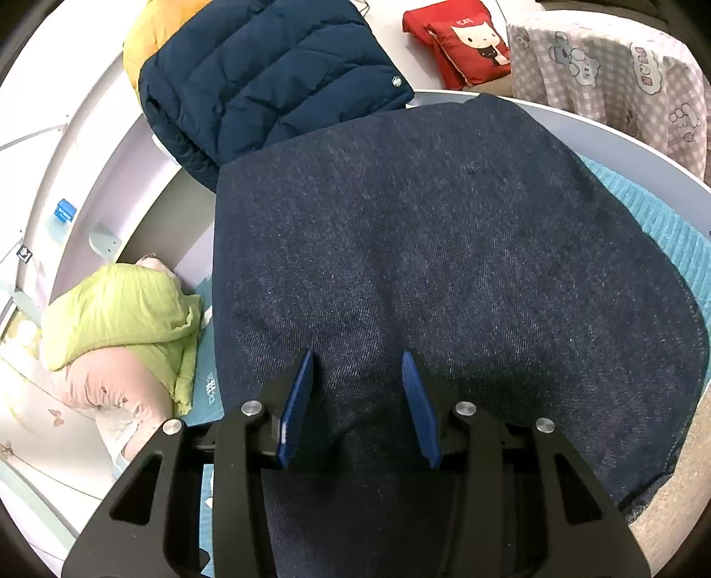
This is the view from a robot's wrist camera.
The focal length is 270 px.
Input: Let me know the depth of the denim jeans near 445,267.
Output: about 133 millimeters
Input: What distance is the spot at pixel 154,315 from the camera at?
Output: about 623 millimeters
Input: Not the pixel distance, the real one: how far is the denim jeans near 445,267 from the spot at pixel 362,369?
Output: about 65 millimeters
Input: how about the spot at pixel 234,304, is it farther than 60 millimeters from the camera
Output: yes
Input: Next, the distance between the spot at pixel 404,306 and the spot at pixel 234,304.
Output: about 90 millimeters
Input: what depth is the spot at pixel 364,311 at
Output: about 128 millimeters
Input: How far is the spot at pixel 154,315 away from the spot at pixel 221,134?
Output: about 516 millimeters
